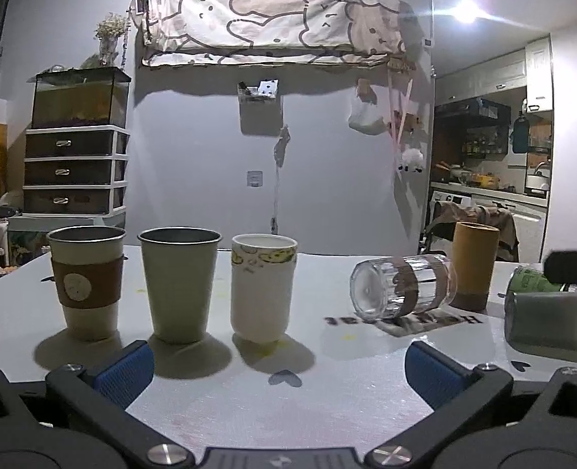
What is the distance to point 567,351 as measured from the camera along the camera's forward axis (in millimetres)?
369

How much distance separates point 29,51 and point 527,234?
9.489ft

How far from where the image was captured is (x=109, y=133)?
1.088m

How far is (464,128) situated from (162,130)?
129.75 inches

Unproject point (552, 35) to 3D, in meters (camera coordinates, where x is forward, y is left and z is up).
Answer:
(1.745, -1.678, 1.293)

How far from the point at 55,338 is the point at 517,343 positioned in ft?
1.761

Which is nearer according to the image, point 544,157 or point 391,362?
point 391,362

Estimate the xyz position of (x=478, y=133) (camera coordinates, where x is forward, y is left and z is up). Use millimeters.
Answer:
(3389, -1902, 1031)

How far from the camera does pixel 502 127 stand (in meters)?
3.004

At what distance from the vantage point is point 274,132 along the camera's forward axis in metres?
1.363

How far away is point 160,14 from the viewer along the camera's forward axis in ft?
3.913

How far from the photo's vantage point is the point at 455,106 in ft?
10.481

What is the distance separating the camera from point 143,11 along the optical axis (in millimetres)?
1190

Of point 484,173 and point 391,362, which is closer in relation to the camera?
point 391,362

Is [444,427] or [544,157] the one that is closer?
[444,427]

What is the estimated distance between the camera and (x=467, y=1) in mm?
1732

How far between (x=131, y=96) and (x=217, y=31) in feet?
1.302

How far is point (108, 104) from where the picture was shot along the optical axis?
3.583ft

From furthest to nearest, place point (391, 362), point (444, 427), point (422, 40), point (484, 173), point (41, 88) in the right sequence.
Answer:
point (484, 173), point (422, 40), point (41, 88), point (391, 362), point (444, 427)

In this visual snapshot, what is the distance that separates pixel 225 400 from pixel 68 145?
3.627 feet

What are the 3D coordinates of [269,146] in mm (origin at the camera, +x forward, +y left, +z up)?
(1371, 69, 322)

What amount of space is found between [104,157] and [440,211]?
1.265 meters

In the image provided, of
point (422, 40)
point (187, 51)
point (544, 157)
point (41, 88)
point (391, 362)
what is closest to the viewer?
point (391, 362)
